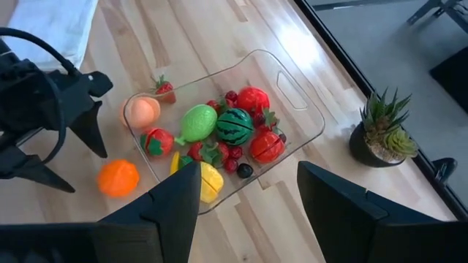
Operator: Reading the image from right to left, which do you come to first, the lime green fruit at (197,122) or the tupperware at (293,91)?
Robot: The tupperware.
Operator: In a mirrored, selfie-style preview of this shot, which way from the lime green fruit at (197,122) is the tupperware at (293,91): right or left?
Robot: Left.
